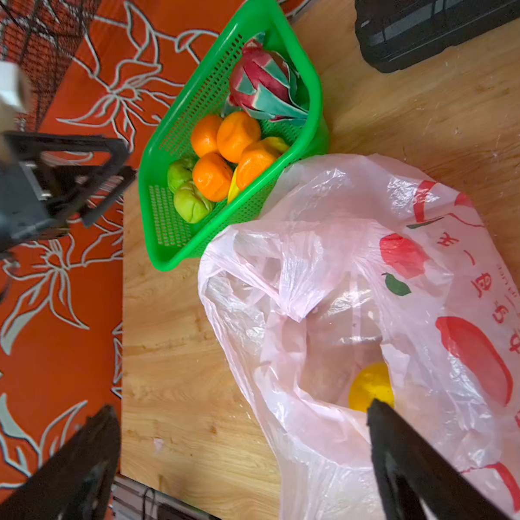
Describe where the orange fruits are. The orange fruits are in the green basket, next to the green ones.
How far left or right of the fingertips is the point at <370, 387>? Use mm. right 117
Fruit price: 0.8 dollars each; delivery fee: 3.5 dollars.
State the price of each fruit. 0.8 dollars
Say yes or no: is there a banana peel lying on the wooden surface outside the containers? No, there isn't.
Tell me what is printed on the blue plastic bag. The bag is pink, with fruit pictures and writing.
